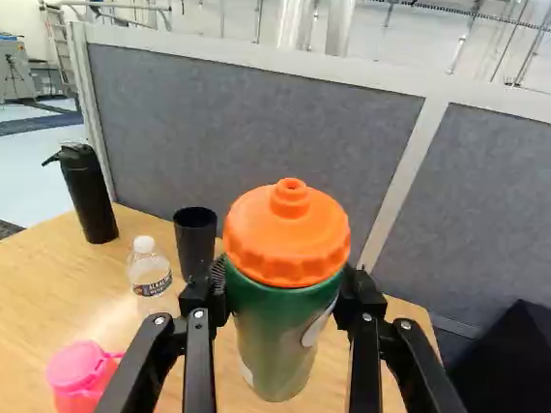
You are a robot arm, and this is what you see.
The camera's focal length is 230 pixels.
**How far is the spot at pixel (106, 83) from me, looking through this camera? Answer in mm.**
643 mm

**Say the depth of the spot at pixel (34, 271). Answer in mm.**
510 mm

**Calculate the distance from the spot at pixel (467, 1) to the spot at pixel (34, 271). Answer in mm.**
6044 mm

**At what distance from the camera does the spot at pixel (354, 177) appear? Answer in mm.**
531 mm

